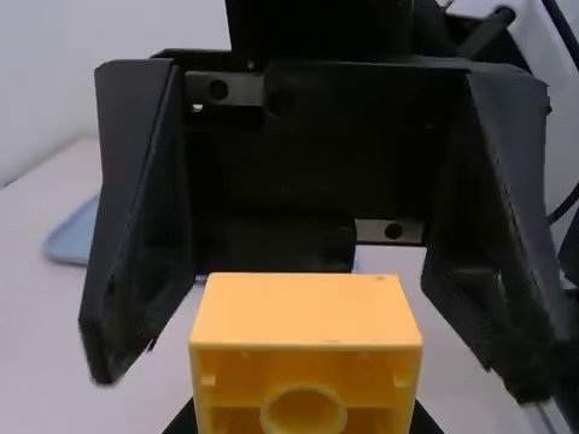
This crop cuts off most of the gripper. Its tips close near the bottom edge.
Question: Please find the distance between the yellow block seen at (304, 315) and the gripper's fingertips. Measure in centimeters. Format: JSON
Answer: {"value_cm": 3.6}

